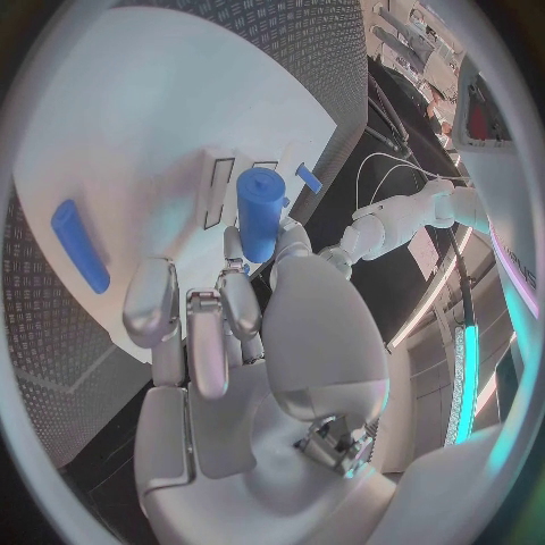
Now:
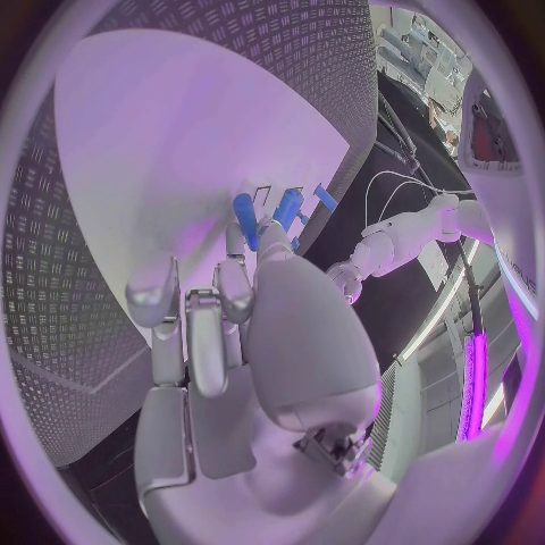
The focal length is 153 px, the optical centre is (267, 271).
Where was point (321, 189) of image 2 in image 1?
[305, 169]
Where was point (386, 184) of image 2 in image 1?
[378, 166]
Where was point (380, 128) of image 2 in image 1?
[372, 114]
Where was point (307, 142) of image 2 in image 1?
[285, 115]
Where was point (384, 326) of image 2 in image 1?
[373, 312]
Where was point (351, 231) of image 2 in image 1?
[340, 213]
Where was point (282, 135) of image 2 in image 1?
[253, 105]
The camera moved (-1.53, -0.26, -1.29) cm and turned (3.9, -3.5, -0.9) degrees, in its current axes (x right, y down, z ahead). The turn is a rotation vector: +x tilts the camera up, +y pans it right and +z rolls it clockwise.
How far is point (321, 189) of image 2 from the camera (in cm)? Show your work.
In image 1: (305, 169)
Lens distortion: too large to triangulate
Estimated depth ≈ 23.2 cm
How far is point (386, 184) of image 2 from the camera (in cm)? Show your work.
In image 1: (378, 166)
Lens distortion: too large to triangulate
Estimated depth ≈ 55.9 cm
